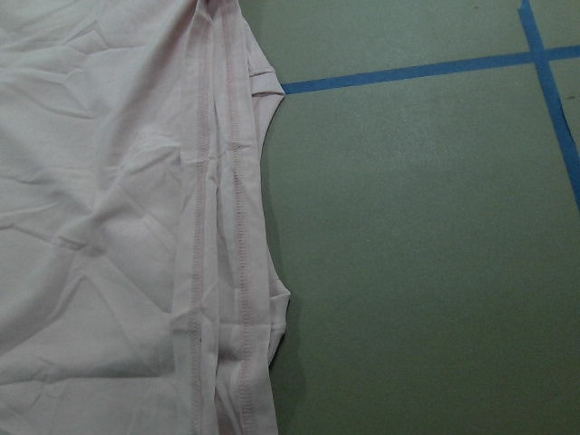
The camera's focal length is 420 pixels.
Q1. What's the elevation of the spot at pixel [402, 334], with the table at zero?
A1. Around 0.0 centimeters.

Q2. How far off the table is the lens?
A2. Around 26.2 centimeters.

